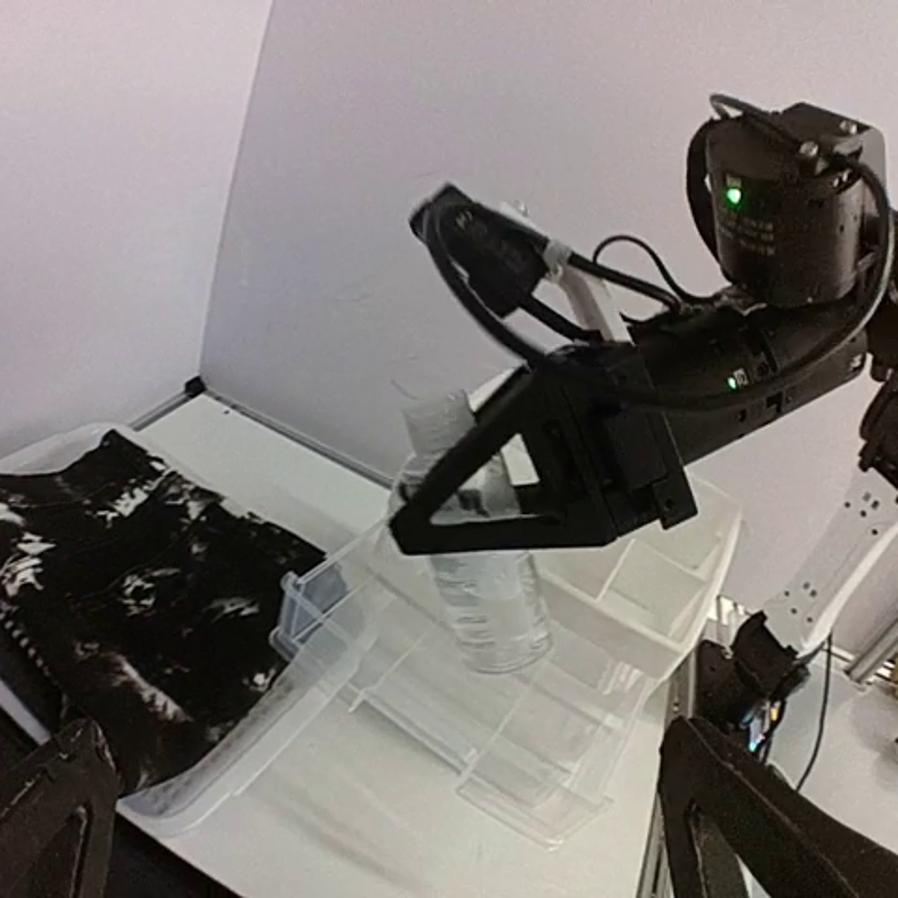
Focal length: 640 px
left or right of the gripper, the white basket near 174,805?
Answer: The white basket near 174,805? left.
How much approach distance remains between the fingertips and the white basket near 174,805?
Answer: 13.2 cm along the approach axis.
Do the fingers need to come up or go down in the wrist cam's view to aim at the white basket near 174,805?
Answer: Down.
